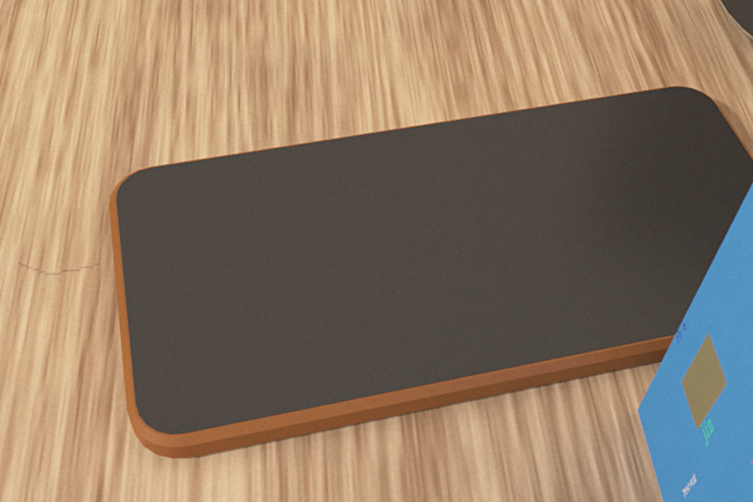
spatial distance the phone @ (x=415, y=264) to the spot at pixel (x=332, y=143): 1.6 inches
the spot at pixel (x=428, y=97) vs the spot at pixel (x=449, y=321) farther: the spot at pixel (x=428, y=97)
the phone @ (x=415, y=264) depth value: 8.2 inches
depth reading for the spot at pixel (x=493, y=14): 10.8 inches
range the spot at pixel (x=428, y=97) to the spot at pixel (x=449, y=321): 3.1 inches
